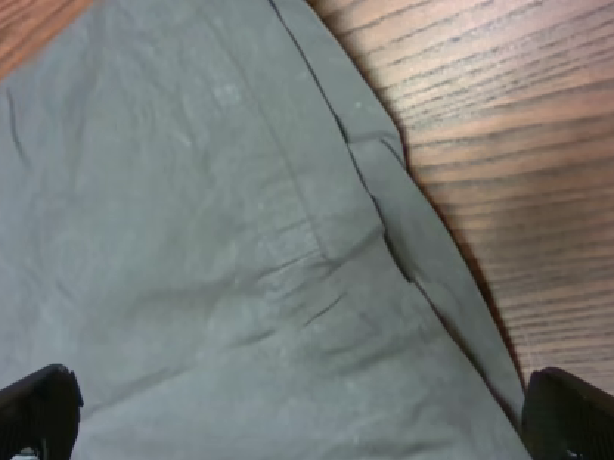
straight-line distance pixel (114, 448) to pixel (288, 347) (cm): 14.6
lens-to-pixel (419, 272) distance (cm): 22.1
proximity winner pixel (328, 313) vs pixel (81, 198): pixel (328, 313)
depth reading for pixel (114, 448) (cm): 30.7
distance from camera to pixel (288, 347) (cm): 25.8
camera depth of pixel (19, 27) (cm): 26.7
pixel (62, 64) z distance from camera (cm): 26.3
